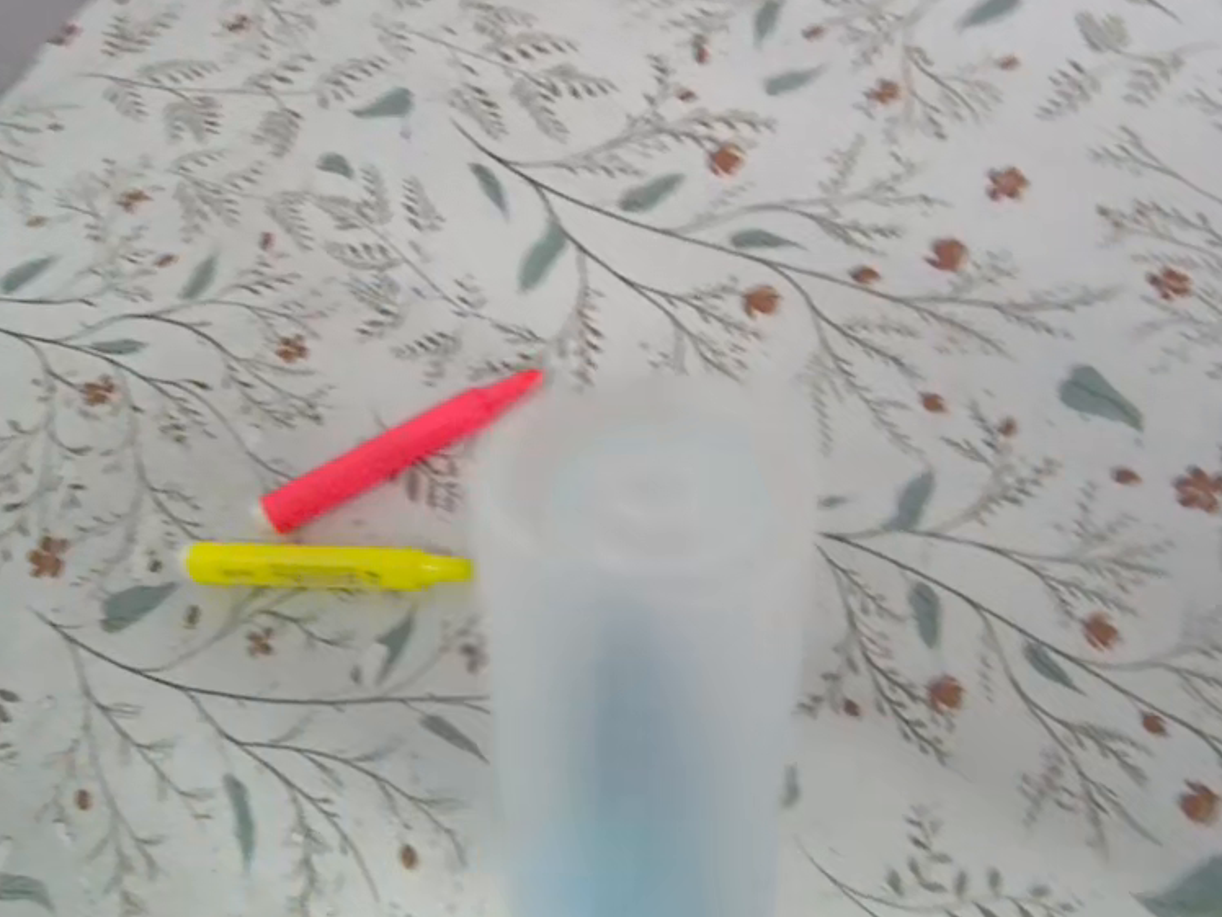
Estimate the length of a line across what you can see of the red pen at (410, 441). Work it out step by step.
Real size ~ 12.0 cm
Edges: (264, 521), (540, 371)
Apparent size = sqrt((540 - 264)**2 + (521 - 371)**2) = 314 px
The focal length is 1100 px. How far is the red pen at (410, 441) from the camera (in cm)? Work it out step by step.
Depth = focal length * real size / apparent size = 1100 * 12.0 / 314 = 42.0 cm
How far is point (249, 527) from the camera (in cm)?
43.6
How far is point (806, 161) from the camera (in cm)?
46.4
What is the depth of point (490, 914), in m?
0.351
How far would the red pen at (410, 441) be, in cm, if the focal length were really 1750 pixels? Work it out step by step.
Depth = focal length * real size / apparent size = 1750 * 12.0 / 314 = 66.9 cm
